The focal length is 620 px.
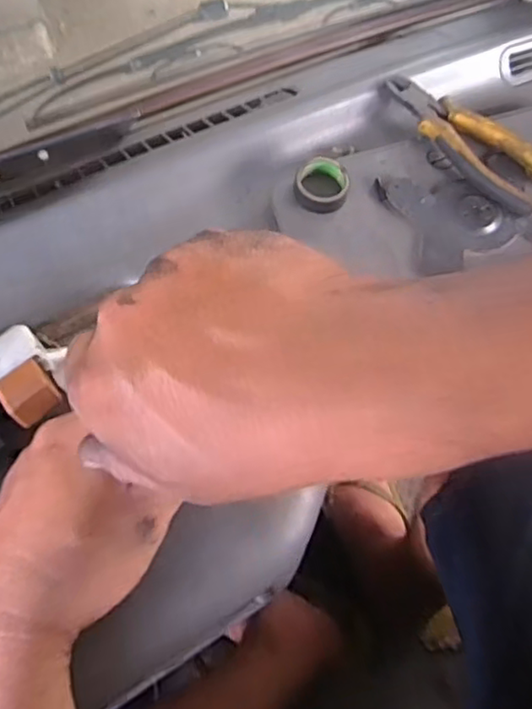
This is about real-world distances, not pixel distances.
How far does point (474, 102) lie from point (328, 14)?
163mm

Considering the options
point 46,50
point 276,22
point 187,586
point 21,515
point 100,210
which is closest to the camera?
point 21,515

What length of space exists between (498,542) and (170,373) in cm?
40.7

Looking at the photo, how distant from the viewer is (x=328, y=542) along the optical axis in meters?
0.925

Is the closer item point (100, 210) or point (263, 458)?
point (263, 458)

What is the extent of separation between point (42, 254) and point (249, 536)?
230mm

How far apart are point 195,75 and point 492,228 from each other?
0.287 metres

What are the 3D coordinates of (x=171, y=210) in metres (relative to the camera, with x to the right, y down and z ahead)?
(-0.072, -0.112, 0.468)

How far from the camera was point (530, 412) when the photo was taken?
20.4cm

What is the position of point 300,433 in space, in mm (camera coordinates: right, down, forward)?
(11, 22, 216)

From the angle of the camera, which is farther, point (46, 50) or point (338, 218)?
point (46, 50)

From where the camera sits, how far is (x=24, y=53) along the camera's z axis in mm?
1913

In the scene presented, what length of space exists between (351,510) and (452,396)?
743 mm

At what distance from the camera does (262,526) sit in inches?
16.27

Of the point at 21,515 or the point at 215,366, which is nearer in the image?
the point at 215,366

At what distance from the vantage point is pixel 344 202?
1.492 feet

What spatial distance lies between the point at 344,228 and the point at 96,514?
0.793 feet

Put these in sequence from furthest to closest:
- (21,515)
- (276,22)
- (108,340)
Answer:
(276,22) → (21,515) → (108,340)

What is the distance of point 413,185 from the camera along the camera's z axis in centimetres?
46.3

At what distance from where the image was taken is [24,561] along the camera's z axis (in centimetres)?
34.9

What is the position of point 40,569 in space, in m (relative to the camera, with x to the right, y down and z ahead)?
(-0.109, 0.097, 0.346)

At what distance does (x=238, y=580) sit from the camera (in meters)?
0.411

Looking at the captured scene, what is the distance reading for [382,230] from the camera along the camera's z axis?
45.0 centimetres
